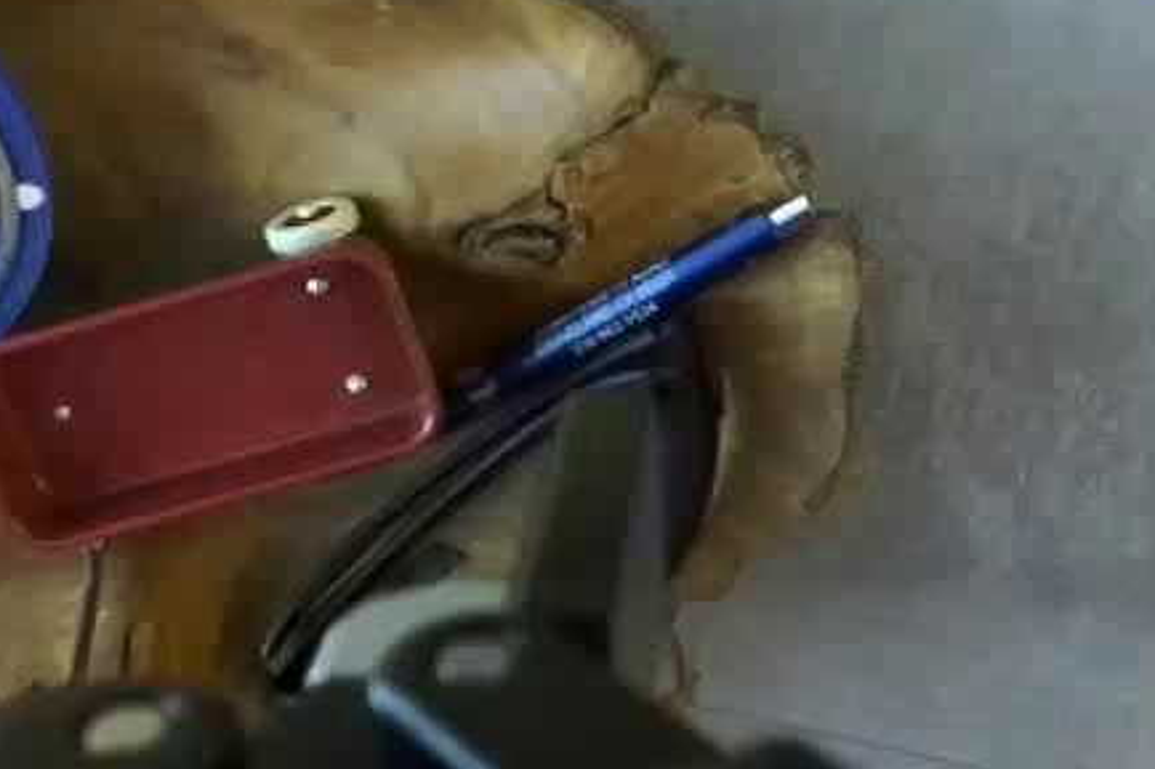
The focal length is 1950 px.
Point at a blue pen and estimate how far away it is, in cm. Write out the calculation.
Pixel: (674, 283)
Edges: (456, 399), (810, 209)
Size in the image = √((810 − 456)² + (399 − 209)²) = 402 px
Real size ≈ 9.5 cm
Distance = focal length × real size / size in the image = 1950 × 9.5 / 402 = 46.1 cm
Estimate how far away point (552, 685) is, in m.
0.114
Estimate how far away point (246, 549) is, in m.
0.464
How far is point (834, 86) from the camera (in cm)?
47.0
